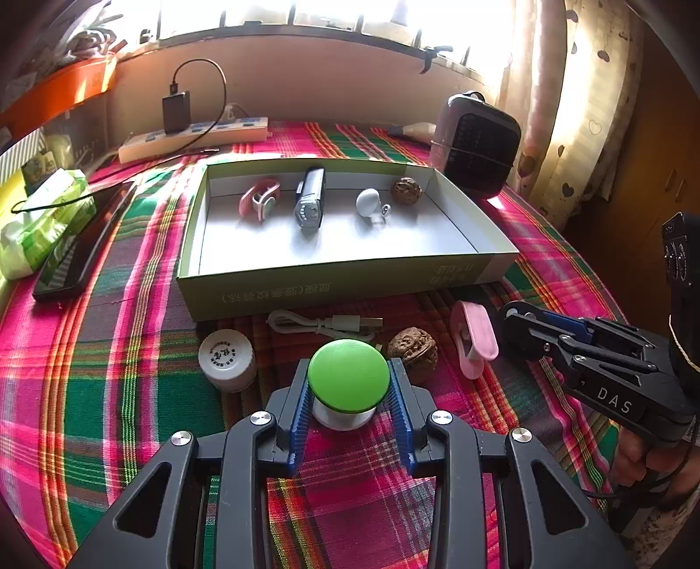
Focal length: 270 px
Q: What depth does the camera see the white bottle at [227, 359] at? Answer in cm. Use a full sentence.
A: From the lens, the white bottle at [227, 359] is about 11.1 centimeters away.
Q: How far from the camera would you say the open box at [331, 285] is? Answer in cm. Use a full sentence.
A: From where the picture was taken, the open box at [331, 285] is about 15.0 centimeters away.
Q: Length of the straight line joining the power strip at [191, 133] and the open box at [331, 285]? Answer in cm. Use a full sentence.
A: Taking depth into account, the power strip at [191, 133] and the open box at [331, 285] are 36.0 centimeters apart.
Q: How distant is the pink clip at [259, 200] from the white figurine at [369, 204]? Answer in cm. Use a full sentence.
A: A straight line from the white figurine at [369, 204] to the pink clip at [259, 200] would be 9.3 centimeters long.
Q: Distance from camera to the spot at [182, 96] minus distance to the white figurine at [369, 204]: what is it? Answer in cm. Use a full sentence.
A: The spot at [182, 96] is more remote from the camera than the white figurine at [369, 204] by 3.7 centimeters.
Q: I want the one farther from the camera, the spot at [272, 333] or the pink clip at [259, 200]. Use a full sentence.
A: Comparing the spot at [272, 333] with the pink clip at [259, 200], the object at greater depth is the pink clip at [259, 200].
Q: distance the white bottle at [227, 359] and the walnut at [413, 349]
Answer in cm. Use a full sentence.
A: Going straight from the white bottle at [227, 359] to the walnut at [413, 349] covers 8.9 centimeters.
Q: At what distance from the camera does the walnut at [413, 349] appear? Answer in cm. Use a full sentence.
A: Looking through the camera, the walnut at [413, 349] is about 12.9 centimeters away.
